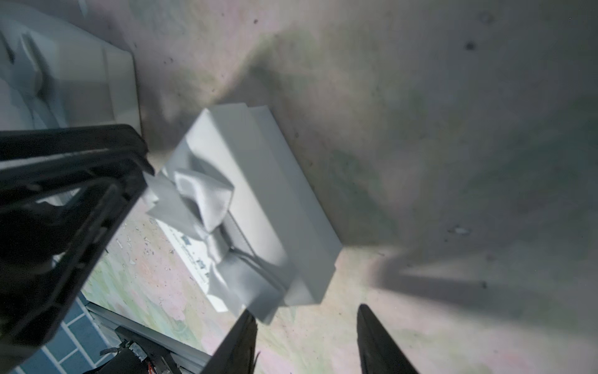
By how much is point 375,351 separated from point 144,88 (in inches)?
6.78

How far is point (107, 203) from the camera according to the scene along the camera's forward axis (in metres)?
0.08

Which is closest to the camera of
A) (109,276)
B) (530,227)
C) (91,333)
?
(530,227)

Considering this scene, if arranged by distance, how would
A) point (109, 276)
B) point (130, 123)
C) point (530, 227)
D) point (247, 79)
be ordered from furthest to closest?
point (109, 276) → point (130, 123) → point (247, 79) → point (530, 227)

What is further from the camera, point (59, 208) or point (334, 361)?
point (334, 361)

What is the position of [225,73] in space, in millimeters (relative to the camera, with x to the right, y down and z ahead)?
(-36, -52, 98)

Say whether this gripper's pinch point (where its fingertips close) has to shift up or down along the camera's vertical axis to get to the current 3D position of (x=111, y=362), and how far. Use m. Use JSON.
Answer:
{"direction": "down", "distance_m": 0.203}

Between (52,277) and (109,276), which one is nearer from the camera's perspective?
(52,277)

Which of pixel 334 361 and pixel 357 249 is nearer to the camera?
pixel 357 249

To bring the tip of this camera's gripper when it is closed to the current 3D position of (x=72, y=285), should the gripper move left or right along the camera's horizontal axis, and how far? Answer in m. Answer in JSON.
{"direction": "left", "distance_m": 0.091}

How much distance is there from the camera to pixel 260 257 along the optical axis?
79 mm

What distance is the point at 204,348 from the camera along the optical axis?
249mm

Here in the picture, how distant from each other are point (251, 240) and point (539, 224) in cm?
9.5

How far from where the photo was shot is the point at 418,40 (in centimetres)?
6.4

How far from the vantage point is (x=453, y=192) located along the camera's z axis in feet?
0.24

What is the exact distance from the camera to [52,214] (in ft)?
0.26

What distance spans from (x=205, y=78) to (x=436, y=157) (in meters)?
0.11

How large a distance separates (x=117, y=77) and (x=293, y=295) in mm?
147

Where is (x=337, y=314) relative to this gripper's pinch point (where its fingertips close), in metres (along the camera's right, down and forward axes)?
(0.020, 0.015, 0.028)

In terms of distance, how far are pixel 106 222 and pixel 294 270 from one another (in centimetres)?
8.1

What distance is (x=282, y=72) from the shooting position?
0.09 m

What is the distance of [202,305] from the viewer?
205 mm

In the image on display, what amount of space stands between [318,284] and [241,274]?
0.03m

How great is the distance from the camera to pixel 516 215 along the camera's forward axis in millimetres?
68

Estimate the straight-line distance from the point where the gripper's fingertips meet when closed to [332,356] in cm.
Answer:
7.0

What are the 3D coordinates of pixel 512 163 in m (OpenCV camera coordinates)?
(0.064, -0.009, 0.064)

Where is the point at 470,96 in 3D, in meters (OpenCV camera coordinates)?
(0.050, -0.027, 0.063)
